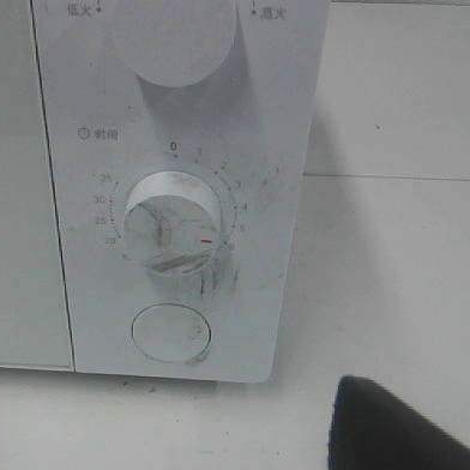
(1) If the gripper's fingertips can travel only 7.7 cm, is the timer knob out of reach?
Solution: Yes
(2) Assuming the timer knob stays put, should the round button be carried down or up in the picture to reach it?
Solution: Up
